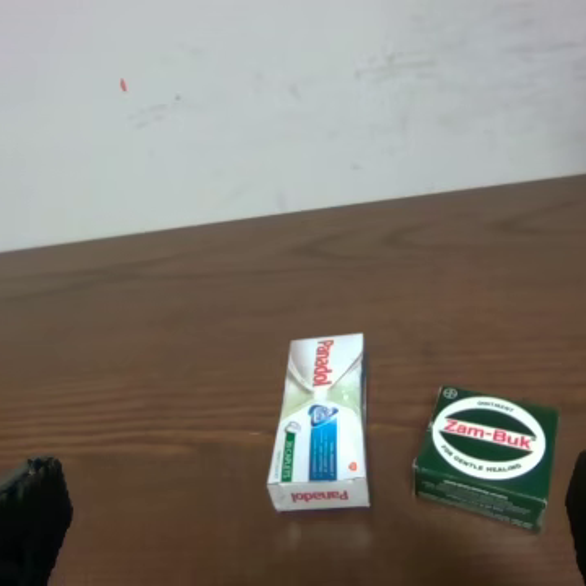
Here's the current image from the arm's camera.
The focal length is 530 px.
does the gripper need to shift right to line up with the dark green square box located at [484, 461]
(a) No (b) Yes
-> (b)
What lateral offset separates the white rectangular carton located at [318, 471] from the gripper's fingertips? Measure in mm.
-> 8 mm right.
Ignoring left-right and up-down, how far ahead of the fingers along the tool axis is the dark green square box?
(a) 64 mm (b) 492 mm (c) 127 mm (d) 250 mm
-> (c)
How far should I advance the hand so its fingertips are level with the white rectangular carton?
(a) 131 mm (b) 74 mm
-> (a)
